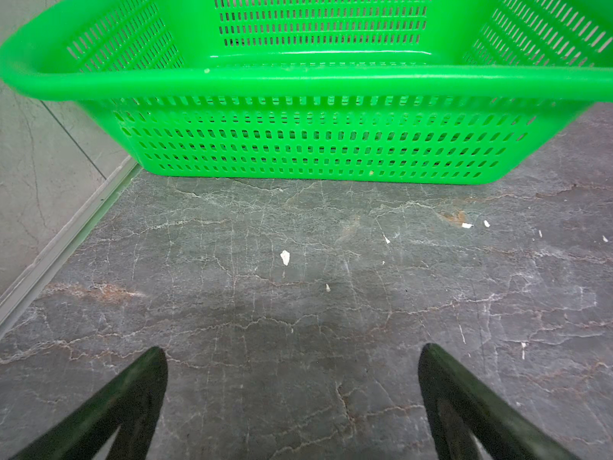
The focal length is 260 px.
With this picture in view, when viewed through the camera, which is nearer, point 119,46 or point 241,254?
point 241,254

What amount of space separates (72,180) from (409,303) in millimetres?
315

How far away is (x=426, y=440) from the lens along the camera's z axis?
0.410ft

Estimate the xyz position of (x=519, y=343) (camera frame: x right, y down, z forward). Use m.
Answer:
(0.114, 0.057, 0.147)

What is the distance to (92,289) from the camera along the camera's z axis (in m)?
0.16

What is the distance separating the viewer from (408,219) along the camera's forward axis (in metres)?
0.19

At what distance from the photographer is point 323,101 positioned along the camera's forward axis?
5.27 inches

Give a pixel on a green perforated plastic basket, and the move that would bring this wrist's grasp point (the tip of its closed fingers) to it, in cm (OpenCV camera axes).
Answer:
[323,79], offset (1.3, -10.7, 1.3)

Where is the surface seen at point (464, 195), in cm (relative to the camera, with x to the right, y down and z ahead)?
(12.0, -2.5, 20.2)

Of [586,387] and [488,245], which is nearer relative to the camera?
[586,387]

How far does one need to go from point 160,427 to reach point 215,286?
2.72 inches

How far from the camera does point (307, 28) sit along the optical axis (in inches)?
11.47

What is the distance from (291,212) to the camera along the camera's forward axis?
7.64 inches

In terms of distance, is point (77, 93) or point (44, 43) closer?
point (77, 93)

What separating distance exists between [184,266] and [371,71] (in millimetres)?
152

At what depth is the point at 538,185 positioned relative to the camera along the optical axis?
20.7 centimetres

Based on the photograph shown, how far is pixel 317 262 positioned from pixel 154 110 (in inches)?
5.17

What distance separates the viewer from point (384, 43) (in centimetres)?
29.9
